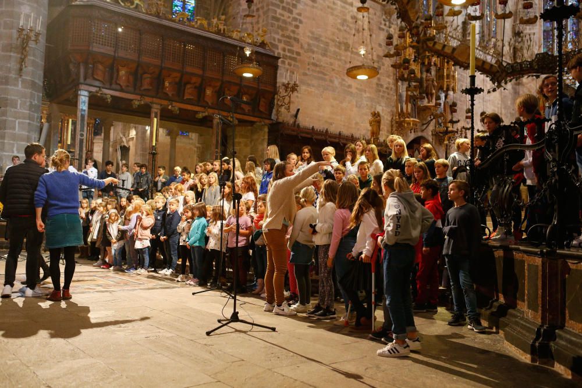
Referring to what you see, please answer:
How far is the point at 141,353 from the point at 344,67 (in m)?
16.5

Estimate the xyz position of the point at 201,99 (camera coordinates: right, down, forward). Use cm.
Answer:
(-273, -288, 1477)

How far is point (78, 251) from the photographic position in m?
12.0

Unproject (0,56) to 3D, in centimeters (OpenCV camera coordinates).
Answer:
(-754, -357, 1256)

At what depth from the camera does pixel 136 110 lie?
1571cm

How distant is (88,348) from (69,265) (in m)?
2.12

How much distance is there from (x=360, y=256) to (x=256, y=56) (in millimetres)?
12278

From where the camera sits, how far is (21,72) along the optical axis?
12727mm

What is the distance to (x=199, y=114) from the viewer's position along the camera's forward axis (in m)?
14.6

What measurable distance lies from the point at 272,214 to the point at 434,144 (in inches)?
708

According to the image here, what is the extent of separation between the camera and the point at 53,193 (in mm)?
5324

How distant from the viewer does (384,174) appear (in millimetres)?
4211

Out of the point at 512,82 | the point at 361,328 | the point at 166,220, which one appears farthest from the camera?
the point at 512,82

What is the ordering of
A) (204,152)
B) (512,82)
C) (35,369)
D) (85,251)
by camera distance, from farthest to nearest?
(512,82) > (204,152) > (85,251) > (35,369)

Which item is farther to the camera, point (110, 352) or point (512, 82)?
point (512, 82)

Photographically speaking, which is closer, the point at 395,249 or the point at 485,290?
the point at 395,249

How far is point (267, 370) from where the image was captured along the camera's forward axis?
10.4ft

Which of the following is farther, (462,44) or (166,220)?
(462,44)

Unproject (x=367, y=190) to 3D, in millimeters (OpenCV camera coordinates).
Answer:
(728, -33, 4598)

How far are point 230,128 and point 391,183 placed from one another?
38.6 feet

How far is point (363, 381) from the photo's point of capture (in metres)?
3.01

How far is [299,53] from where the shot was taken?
17.1 m

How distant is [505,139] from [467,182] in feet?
2.10
